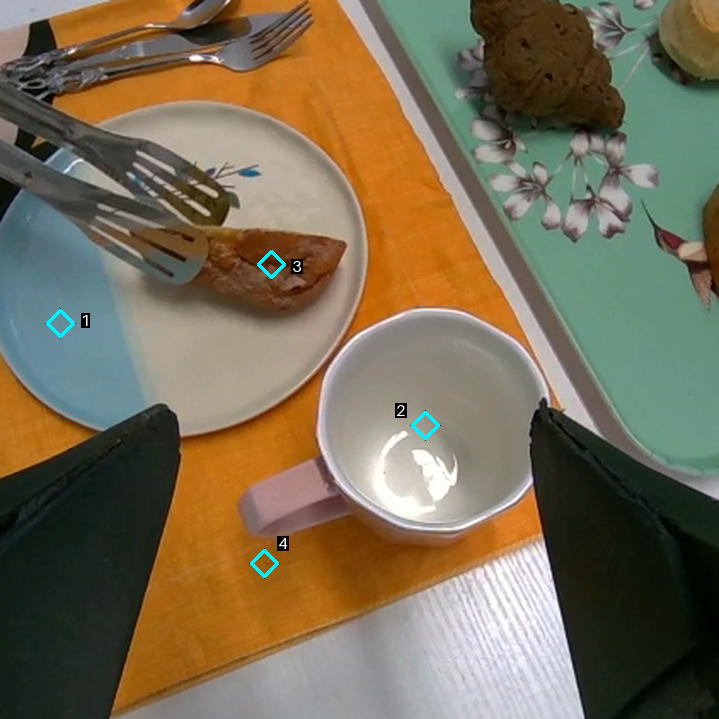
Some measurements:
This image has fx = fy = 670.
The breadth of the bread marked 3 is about 4.3 centimeters.
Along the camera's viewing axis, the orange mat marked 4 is 31.8 centimeters out.
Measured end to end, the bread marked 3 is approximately 6.5 centimeters.
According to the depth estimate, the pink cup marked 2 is 32.7 centimeters from the camera.
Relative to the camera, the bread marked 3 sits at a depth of 34.2 centimeters.
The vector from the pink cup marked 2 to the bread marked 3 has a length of 11.3 centimeters.
